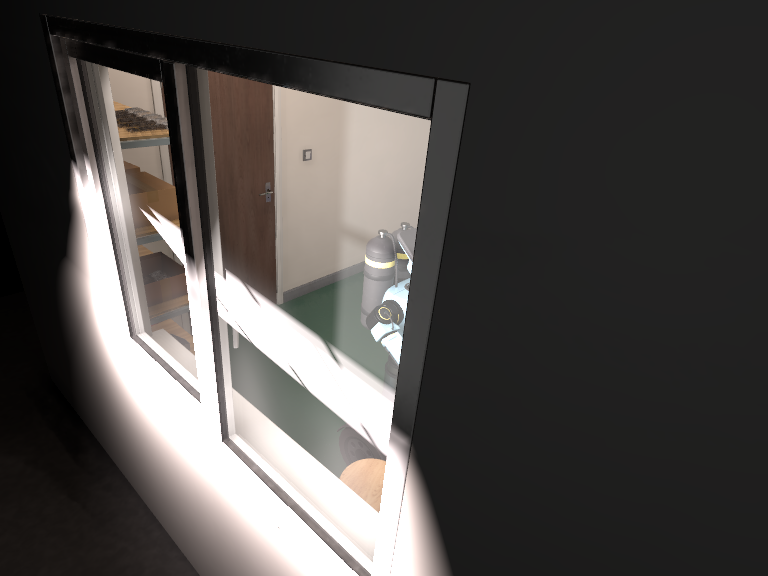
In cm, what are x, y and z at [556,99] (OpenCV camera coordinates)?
(17.9, -19.6, 49.6)

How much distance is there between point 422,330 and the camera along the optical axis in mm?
726

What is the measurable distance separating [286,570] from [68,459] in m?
1.818

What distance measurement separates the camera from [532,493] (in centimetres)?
68.0

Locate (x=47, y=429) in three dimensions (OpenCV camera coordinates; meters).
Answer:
(-1.912, 0.804, 2.708)

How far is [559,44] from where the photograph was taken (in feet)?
1.568

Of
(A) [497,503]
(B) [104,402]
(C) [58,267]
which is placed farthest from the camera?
(B) [104,402]

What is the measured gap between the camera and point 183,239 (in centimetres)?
117.5

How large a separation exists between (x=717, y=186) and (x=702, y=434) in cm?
25.8

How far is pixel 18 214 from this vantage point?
2.262 meters

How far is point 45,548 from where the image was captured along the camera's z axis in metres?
2.123

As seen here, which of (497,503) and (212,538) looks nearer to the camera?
(497,503)

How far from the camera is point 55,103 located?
1.478m

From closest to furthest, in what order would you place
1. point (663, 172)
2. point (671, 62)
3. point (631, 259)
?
point (671, 62)
point (663, 172)
point (631, 259)

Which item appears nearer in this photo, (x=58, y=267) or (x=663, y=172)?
(x=663, y=172)

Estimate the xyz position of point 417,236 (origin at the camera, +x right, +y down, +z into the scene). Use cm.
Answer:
(4.8, -7.3, 67.6)

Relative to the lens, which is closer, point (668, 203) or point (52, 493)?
point (668, 203)

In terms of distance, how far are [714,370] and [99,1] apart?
4.494ft

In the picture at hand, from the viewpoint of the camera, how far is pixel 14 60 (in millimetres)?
1613

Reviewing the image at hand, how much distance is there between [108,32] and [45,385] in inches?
106.77

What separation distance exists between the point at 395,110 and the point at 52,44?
1.283 m

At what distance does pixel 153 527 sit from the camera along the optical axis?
225.4 centimetres

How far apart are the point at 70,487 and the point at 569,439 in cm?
267.5
